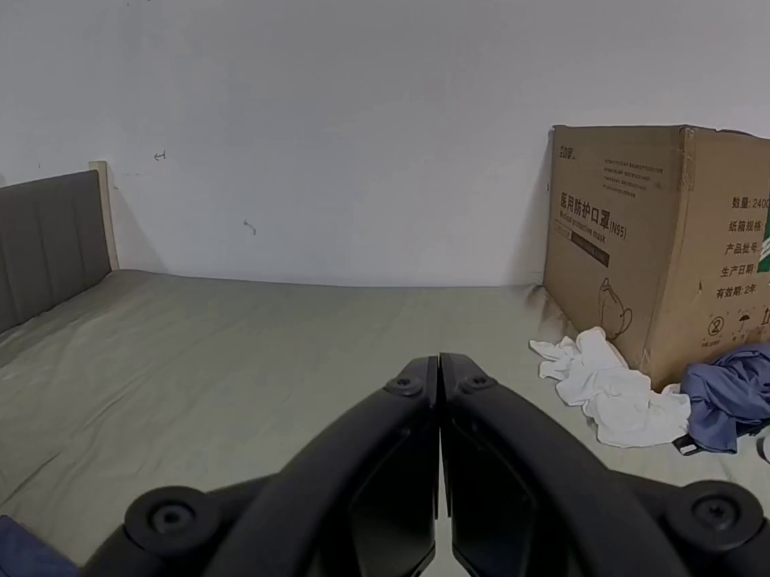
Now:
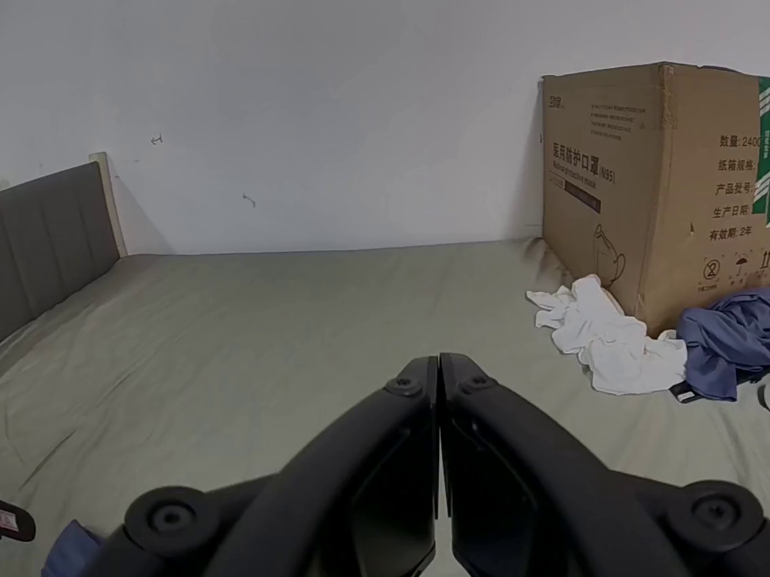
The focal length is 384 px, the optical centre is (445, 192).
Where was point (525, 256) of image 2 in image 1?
[527, 304]
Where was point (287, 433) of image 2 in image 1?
hidden
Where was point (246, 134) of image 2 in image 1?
[253, 159]
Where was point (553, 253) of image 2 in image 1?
[554, 302]
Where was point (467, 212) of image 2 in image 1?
[470, 256]
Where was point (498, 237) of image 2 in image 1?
[500, 283]
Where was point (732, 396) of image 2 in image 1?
[732, 449]
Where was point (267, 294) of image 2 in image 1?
[265, 327]
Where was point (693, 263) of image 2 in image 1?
[698, 319]
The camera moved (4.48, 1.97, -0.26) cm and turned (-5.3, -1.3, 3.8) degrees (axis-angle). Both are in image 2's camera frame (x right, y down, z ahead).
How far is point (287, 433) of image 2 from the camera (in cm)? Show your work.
Match in image 1: hidden, so can't triangulate
Depth by eye ≈ 44.8 cm
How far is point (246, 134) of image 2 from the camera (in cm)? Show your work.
Match in image 1: (253, 159)
Lens distortion: too large to triangulate
Depth by eye ≈ 106.9 cm
